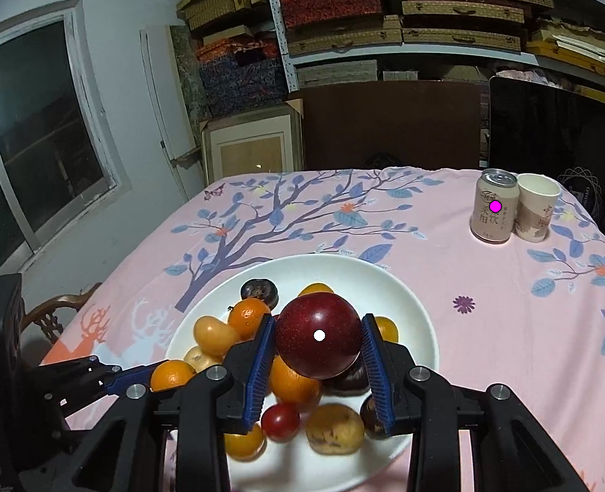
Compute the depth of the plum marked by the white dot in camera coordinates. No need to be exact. Measured from the camera, the plum marked by the white dot is 4 in away.
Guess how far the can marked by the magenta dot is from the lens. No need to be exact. The estimated depth of the can marked by the magenta dot from the camera is 11 in.
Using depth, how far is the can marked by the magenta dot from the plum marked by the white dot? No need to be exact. The 3D distance between the can marked by the magenta dot and the plum marked by the white dot comes to 12 in.
